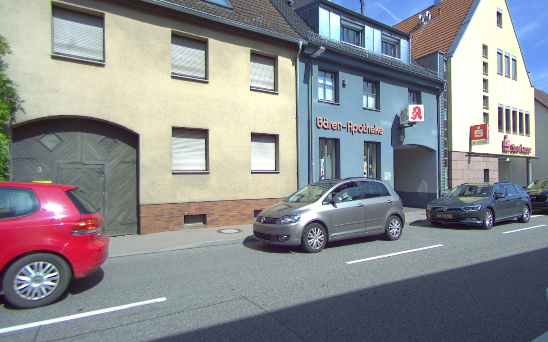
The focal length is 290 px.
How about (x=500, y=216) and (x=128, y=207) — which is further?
(x=500, y=216)

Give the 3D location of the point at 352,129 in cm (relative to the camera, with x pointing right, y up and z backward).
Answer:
(323, 164, -1202)

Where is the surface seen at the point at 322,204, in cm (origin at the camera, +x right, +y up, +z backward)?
(109, -71, -647)

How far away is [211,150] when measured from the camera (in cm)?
897

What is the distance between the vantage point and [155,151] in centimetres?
812

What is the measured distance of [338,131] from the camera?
11719mm

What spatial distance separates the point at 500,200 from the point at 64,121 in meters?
13.3

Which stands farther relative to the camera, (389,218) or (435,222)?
(435,222)

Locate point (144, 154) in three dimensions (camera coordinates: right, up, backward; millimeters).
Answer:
(-3531, 434, -7984)

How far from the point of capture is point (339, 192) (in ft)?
23.8

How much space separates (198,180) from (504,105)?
2096 cm

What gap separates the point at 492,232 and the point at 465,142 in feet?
34.5

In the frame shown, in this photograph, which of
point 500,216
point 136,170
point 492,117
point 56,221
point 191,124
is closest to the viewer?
point 56,221

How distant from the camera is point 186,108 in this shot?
856 centimetres

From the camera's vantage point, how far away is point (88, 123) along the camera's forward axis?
763 cm

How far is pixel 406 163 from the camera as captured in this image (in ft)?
53.9

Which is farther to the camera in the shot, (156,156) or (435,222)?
(435,222)

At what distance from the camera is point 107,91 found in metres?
7.57

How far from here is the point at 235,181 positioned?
934 centimetres

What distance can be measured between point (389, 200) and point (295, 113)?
4557 millimetres

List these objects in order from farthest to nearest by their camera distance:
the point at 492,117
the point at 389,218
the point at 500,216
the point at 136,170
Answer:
the point at 492,117, the point at 500,216, the point at 136,170, the point at 389,218

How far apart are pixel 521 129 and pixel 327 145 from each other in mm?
17672

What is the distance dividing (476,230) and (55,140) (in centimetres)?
1152
